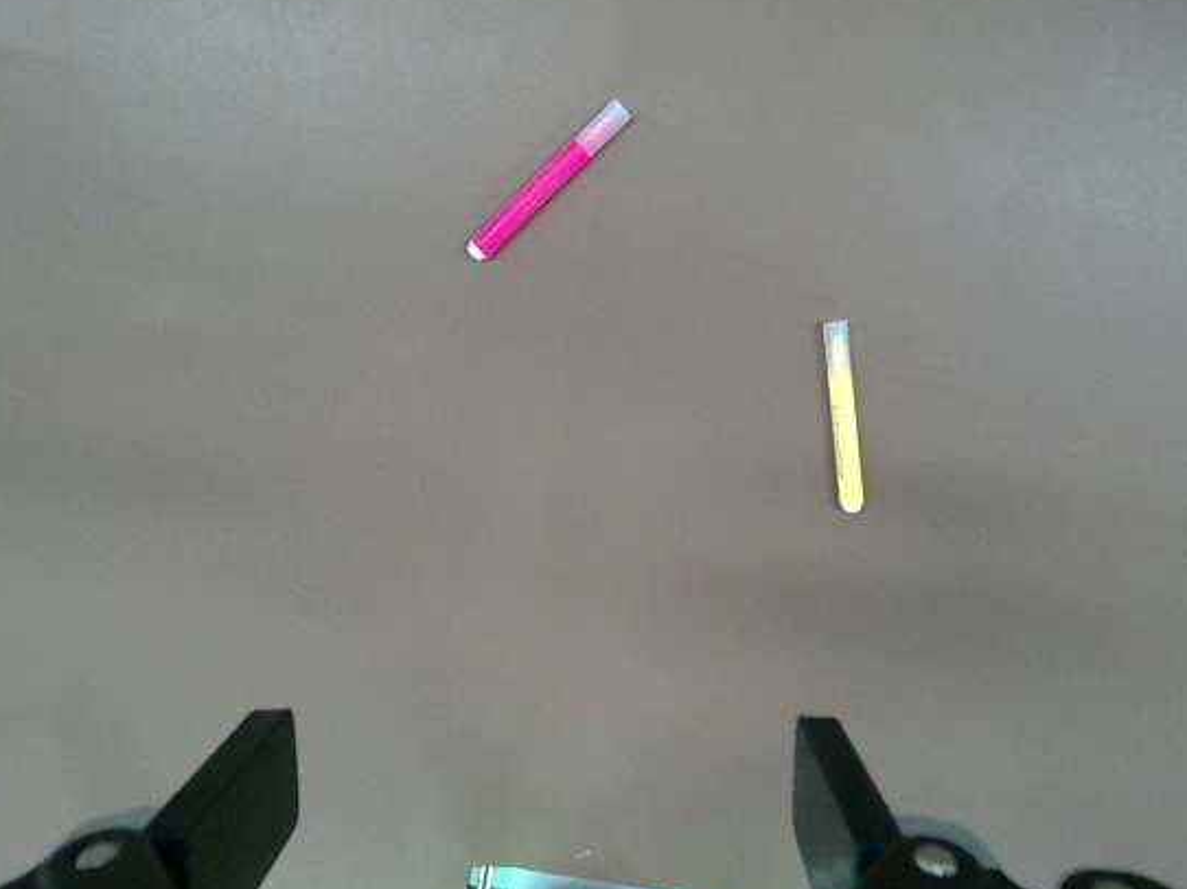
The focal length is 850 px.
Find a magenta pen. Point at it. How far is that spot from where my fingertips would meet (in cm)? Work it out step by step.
Where the fingertips would meet: at (554, 734), depth ≈ 16.4 cm
Magenta pen: at (607, 125), depth ≈ 53.3 cm
Forward = object depth − fingertip depth = 53.3 − 16.4 = 36.9 cm
Right of the fingertips ≈ 0.9 cm
Down from the fingertips ≈ -24.9 cm
Distance = √(forward² + right² + down²) = √(36.9² + 0.9² + (-24.9)²) = 44.5 cm
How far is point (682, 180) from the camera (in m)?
0.546
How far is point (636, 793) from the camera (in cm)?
65.0
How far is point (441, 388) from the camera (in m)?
0.580
